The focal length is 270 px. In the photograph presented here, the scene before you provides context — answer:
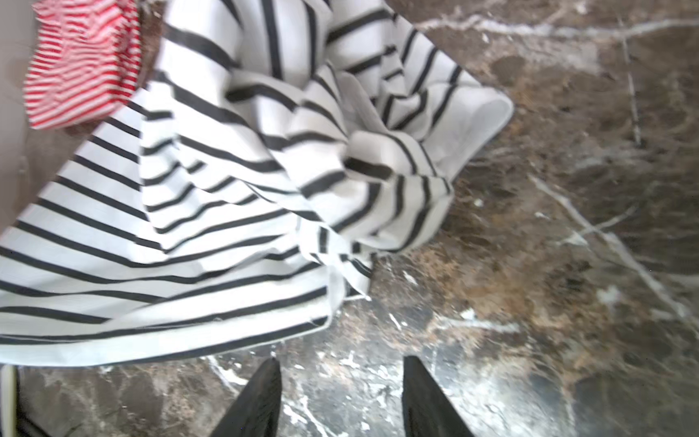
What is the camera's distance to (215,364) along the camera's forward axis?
0.760 ft

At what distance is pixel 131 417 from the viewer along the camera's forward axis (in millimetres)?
278

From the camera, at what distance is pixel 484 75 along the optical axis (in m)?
0.16

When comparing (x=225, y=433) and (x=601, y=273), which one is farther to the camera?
(x=601, y=273)

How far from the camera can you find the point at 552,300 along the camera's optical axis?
140 mm

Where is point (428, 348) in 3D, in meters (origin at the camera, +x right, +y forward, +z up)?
(0.046, 0.162, -0.071)

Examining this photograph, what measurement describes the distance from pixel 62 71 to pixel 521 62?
498 mm

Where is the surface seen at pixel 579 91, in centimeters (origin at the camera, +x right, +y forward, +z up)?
(11.4, 13.9, 5.9)

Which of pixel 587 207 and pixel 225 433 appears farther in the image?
pixel 587 207

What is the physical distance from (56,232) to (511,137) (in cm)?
31.6

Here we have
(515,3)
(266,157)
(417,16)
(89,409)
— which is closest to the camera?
(266,157)

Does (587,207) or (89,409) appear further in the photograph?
(89,409)

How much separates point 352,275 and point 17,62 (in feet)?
2.42

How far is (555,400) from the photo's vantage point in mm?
137

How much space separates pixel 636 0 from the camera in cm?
13.2

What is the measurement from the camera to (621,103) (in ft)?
0.43

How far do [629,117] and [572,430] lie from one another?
5.53 inches

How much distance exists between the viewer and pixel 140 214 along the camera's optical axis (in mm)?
213

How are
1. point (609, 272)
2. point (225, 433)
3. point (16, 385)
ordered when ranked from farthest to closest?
point (16, 385) → point (609, 272) → point (225, 433)

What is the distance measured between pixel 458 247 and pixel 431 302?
3.4cm

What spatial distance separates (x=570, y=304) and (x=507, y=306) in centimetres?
2.7

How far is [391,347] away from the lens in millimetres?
171

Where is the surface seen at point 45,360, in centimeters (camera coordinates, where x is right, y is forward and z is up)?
(-18.0, 15.7, -7.8)
